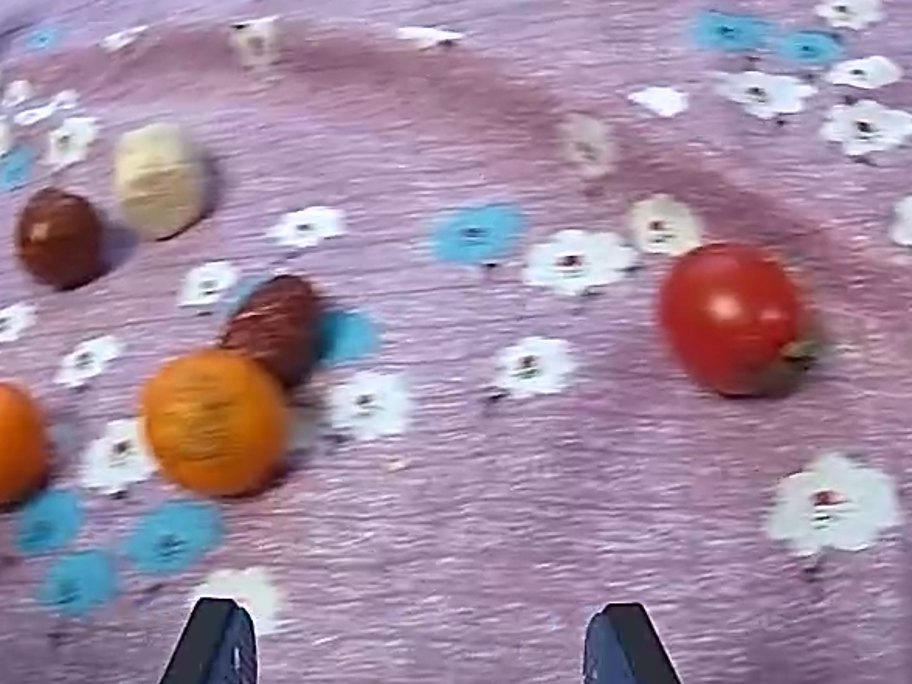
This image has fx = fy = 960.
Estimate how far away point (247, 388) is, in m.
0.202
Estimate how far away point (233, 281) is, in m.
0.265
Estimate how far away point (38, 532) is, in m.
0.226
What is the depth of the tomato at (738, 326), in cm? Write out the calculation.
Actual size ≈ 3.3 cm
Opposite edges: (700, 245), (770, 393)
Size in pixels = √((770 - 700)² + (393 - 245)²) = 164 px
Depth = focal length × actual size / size in pixels = 960 × 3.3 / 164 = 19.3 cm
